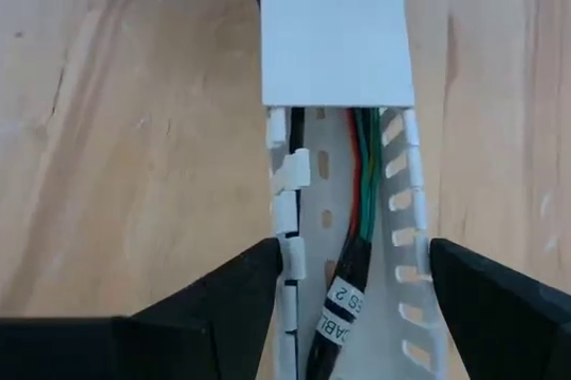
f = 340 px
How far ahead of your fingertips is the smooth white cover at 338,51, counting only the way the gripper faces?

About 19 mm

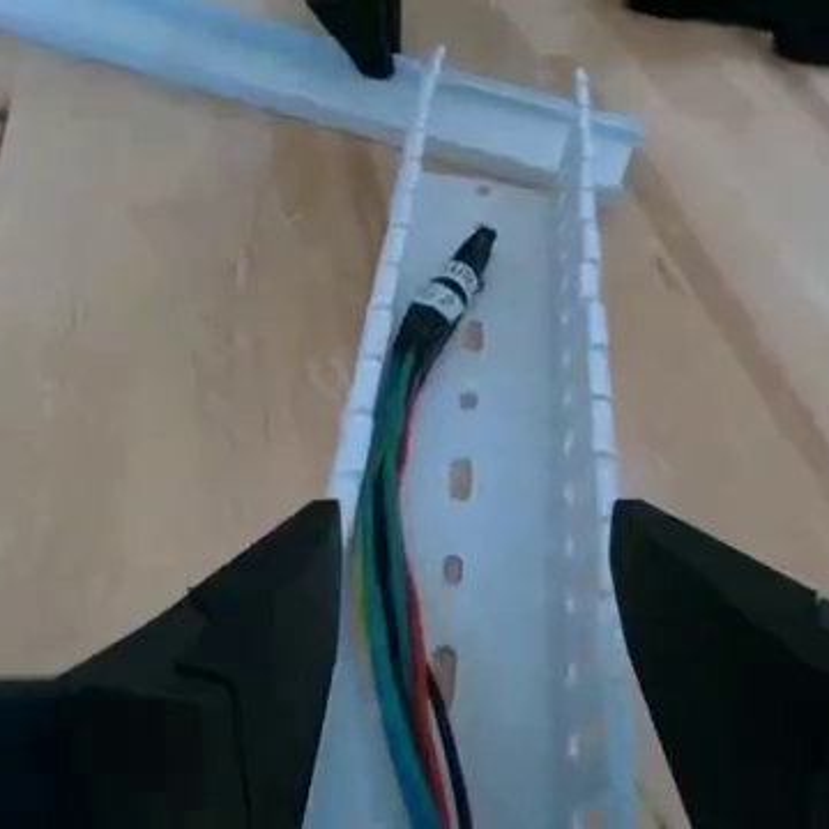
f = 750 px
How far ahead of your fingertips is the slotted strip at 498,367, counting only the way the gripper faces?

About 103 mm

